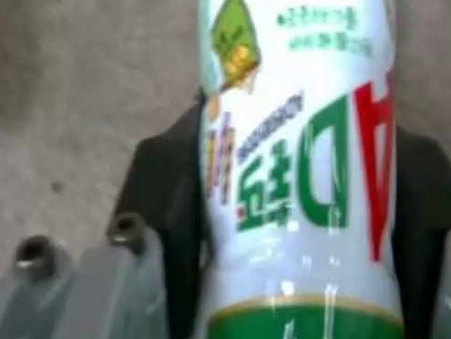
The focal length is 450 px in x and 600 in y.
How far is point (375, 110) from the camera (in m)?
0.10
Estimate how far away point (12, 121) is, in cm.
16.6
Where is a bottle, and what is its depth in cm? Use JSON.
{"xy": [298, 326], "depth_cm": 8.6}
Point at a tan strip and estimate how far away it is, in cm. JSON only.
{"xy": [310, 298], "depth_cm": 8.7}
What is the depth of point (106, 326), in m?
0.07
